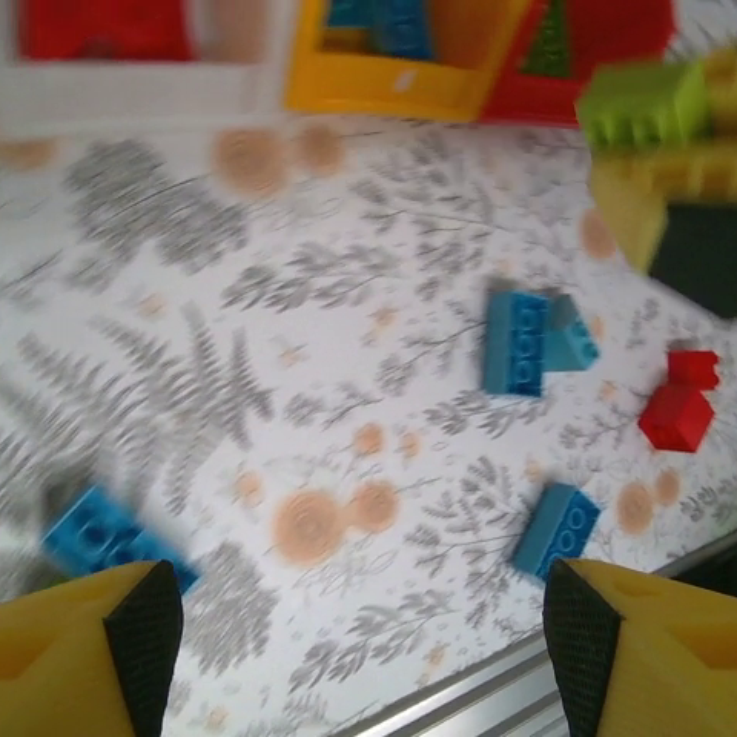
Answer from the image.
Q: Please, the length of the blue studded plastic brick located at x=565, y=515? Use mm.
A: Looks like 60 mm.
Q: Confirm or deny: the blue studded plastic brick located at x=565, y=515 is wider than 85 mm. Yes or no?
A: No
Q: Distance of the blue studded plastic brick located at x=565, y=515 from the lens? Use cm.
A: The blue studded plastic brick located at x=565, y=515 sits about 37.7 cm away.
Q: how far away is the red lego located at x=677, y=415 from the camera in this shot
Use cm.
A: Close to 42.3 cm.
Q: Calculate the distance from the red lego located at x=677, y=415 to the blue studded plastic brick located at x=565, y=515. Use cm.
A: Looks like 12.2 cm.
